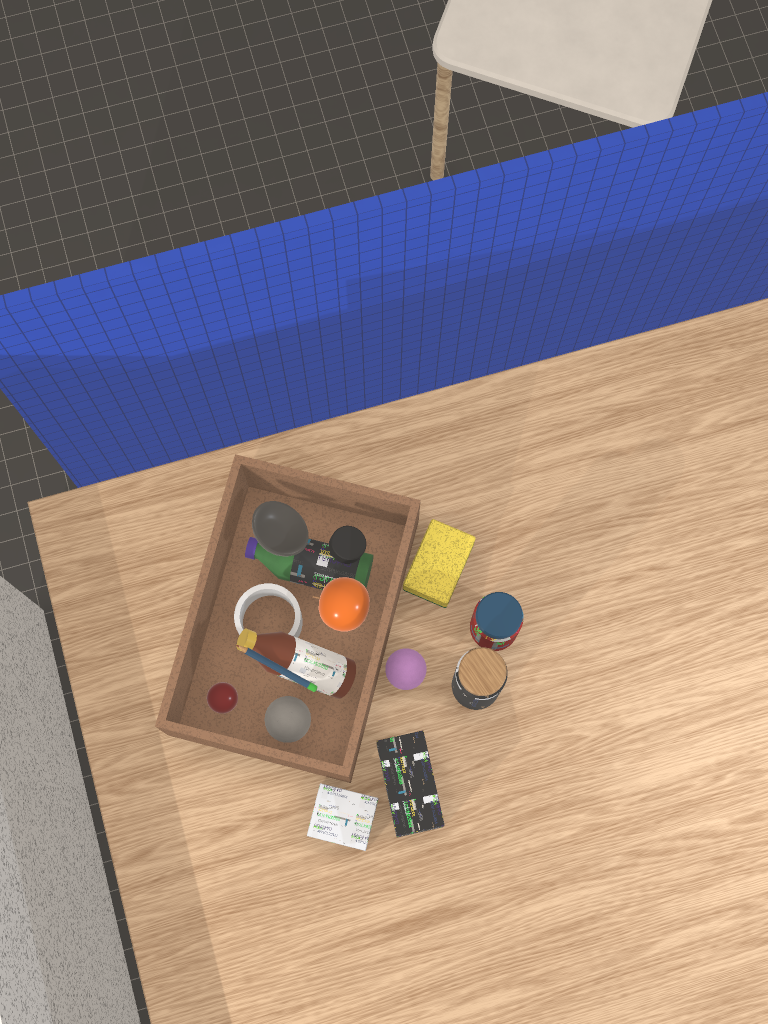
Input: closest to cam between the bottle at (303, 660) and the spot at (152, 417)?
A: the bottle at (303, 660) B: the spot at (152, 417)
Output: A
Input: Depth to the spot at (701, 724), please.
A: 4.6ft B: 9.3ft C: 6.5ft D: 13.4ft
Output: C
Input: How much distance separates the camera from the pen at (278, 668)?
A: 9.4ft B: 6.2ft C: 4.1ft D: 2.7ft
Output: B
Input: Estimate the camera's range to the spot at (358, 598).
A: 2.9ft B: 6.3ft C: 13.5ft D: 29.0ft
Output: B
Input: how far the bottle at (303, 660) from the spot at (453, 950)
A: 0.7ft B: 0.1ft C: 0.3ft D: 1.4ft
Output: D
Input: Taking depth into account, what's the distance between the box at (342, 817) and the pen at (278, 668)?
A: 0.3ft B: 0.7ft C: 0.5ft D: 0.2ft
Output: B
